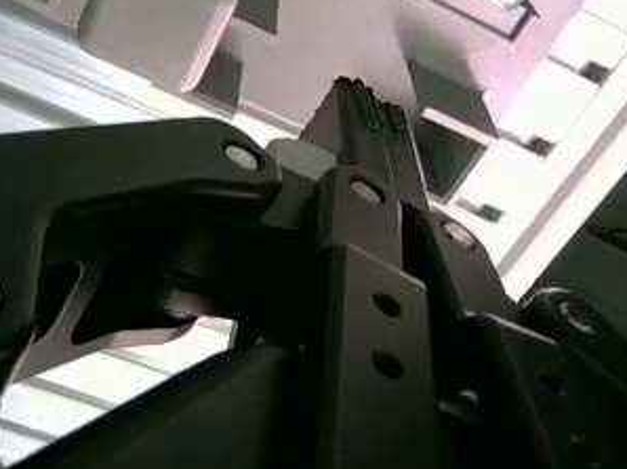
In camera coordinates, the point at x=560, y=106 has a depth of 0.357 meters.
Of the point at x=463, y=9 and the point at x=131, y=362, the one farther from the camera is the point at x=131, y=362.
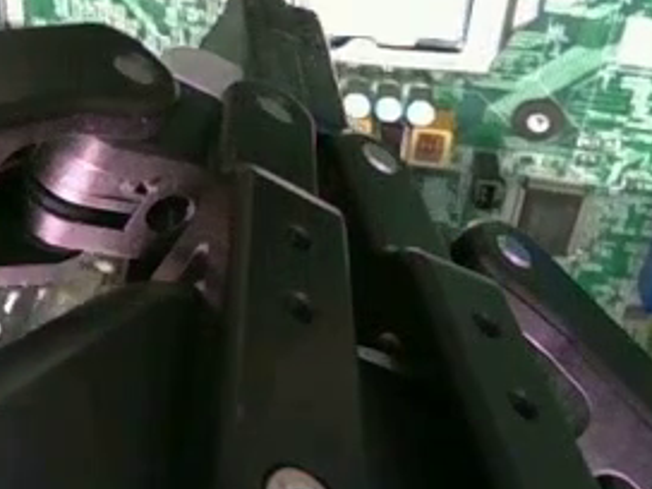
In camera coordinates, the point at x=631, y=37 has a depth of 0.211 meters.
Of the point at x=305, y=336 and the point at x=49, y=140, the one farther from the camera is the point at x=49, y=140.
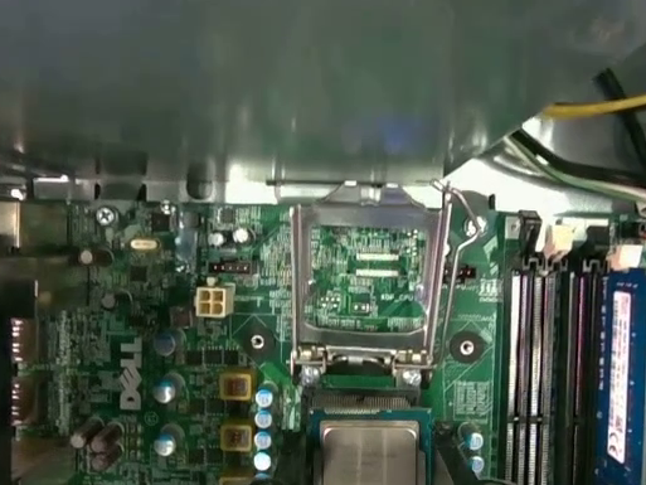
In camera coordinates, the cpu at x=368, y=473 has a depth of 0.145 meters.
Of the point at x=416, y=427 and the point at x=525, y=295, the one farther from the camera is the point at x=525, y=295.
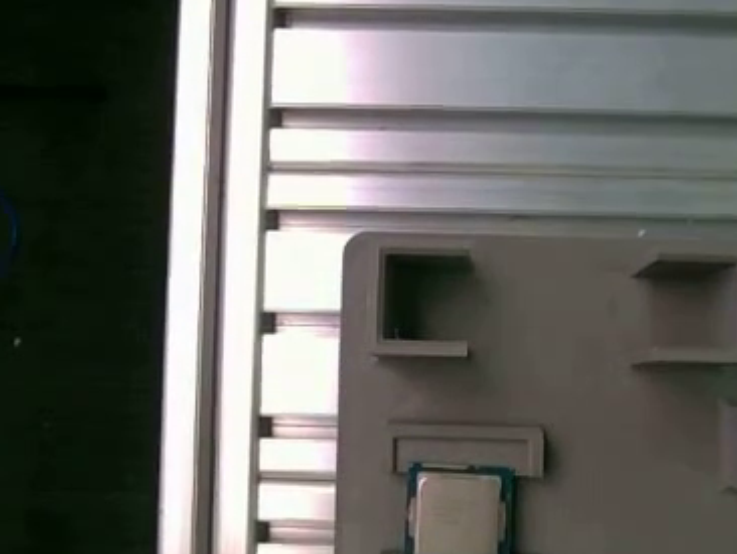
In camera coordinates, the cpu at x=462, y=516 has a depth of 0.273 meters.
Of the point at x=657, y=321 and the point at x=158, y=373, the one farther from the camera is the point at x=158, y=373.
